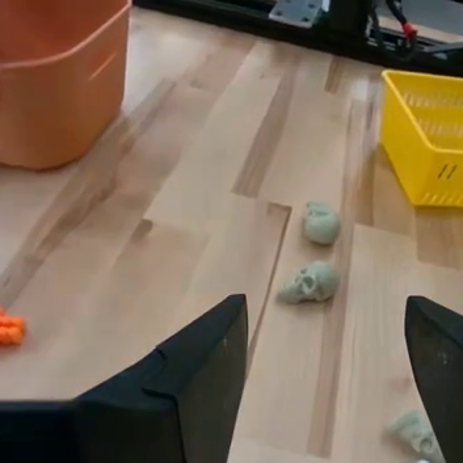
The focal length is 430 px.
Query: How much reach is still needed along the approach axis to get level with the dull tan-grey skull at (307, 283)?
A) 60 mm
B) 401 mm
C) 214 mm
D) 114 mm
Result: D
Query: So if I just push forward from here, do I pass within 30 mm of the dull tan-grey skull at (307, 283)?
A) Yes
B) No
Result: B
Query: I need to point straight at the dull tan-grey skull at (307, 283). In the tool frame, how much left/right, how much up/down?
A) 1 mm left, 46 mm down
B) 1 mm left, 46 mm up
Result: A
